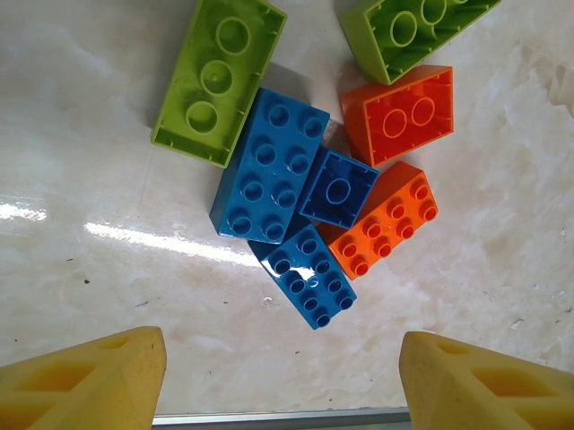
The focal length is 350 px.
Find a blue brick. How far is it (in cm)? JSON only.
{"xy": [264, 176], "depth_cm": 15.0}
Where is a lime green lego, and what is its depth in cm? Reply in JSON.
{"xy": [231, 38], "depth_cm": 13.1}
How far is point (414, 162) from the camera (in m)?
0.202
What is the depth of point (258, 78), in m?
0.136
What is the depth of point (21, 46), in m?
0.118
